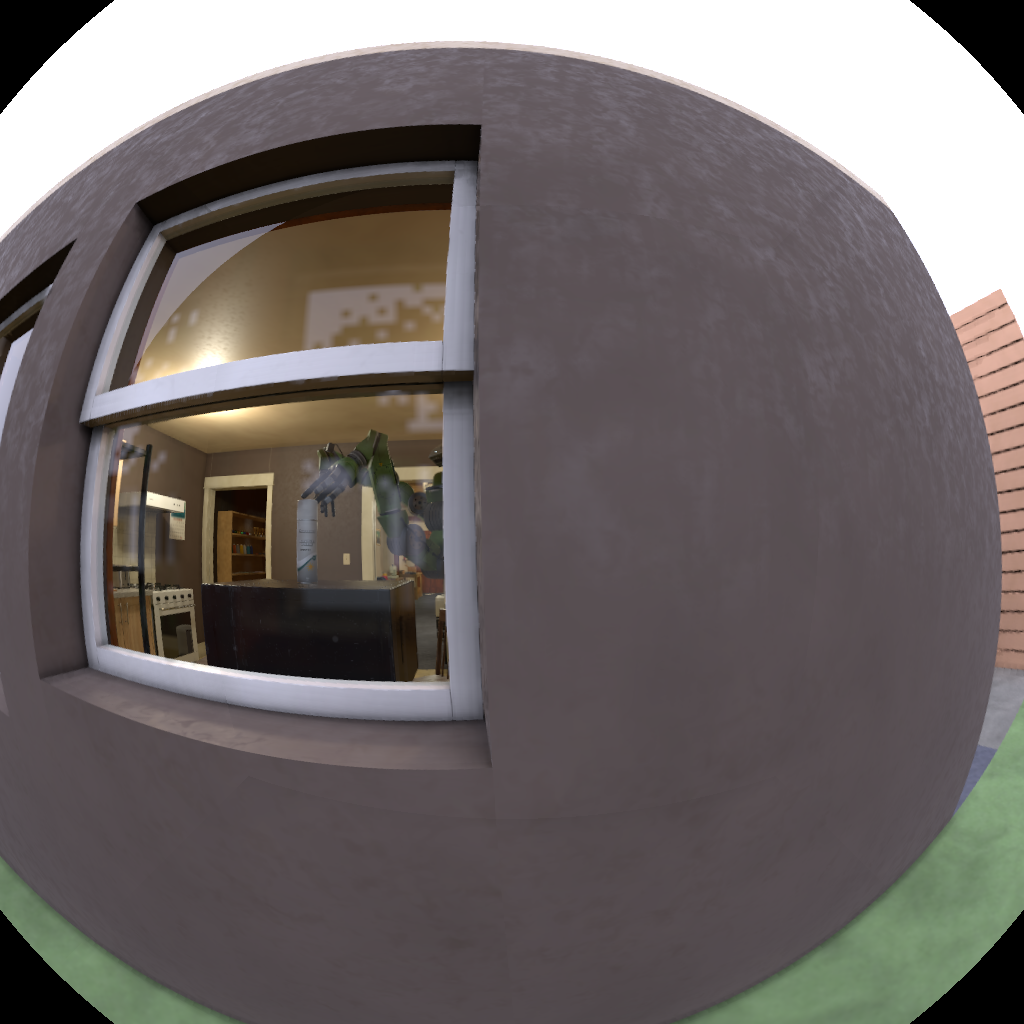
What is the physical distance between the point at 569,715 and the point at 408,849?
241 millimetres

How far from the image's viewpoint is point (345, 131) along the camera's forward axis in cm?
40.4

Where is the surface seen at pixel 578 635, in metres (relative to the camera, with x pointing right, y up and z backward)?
(0.063, -0.116, -0.352)

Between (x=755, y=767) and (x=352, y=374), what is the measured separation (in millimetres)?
722

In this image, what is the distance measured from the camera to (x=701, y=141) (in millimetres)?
506

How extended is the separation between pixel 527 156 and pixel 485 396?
0.444m

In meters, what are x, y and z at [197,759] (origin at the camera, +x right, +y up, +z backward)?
(-0.363, -0.286, -0.281)

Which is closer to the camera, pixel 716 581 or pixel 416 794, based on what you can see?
pixel 416 794

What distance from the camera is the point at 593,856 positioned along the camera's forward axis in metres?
0.322

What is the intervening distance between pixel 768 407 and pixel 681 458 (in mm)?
169

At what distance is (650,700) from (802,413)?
42.4 cm

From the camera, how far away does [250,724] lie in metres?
0.361

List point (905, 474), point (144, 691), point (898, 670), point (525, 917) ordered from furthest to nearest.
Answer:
point (905, 474) > point (898, 670) > point (144, 691) > point (525, 917)

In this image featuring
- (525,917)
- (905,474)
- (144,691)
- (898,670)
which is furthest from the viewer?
(905,474)

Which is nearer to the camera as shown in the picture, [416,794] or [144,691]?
[416,794]

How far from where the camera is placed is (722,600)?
375 millimetres

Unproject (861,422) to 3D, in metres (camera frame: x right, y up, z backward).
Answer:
(0.569, 0.146, -0.444)

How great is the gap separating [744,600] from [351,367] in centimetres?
54.8

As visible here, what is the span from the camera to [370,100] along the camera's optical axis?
42.3cm

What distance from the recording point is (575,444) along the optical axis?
374 mm

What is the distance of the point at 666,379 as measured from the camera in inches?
15.64

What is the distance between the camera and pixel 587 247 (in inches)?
16.16
